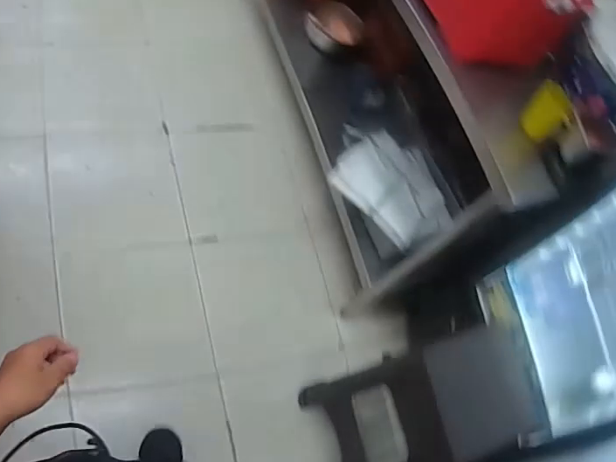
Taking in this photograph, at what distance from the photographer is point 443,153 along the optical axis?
1.605 meters

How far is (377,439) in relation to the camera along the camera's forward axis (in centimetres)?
124.0

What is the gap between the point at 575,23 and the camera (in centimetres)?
107.8

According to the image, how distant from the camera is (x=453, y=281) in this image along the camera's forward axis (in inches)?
56.43

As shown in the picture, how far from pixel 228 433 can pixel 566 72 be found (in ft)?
4.031

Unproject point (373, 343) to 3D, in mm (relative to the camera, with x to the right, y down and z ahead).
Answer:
(215, 351, 1666)

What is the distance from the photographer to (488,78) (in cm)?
117.1

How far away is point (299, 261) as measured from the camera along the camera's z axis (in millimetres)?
1667

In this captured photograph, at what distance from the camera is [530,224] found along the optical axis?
4.325 ft

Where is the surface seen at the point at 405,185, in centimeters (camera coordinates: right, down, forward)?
(27.8, -12.0, 151.7)

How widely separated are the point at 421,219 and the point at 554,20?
631mm

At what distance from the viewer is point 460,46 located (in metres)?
1.116

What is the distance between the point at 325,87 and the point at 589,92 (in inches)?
36.27

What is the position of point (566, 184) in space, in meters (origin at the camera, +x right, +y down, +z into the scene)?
(0.613, -0.083, 1.157)

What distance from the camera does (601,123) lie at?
110.6 cm
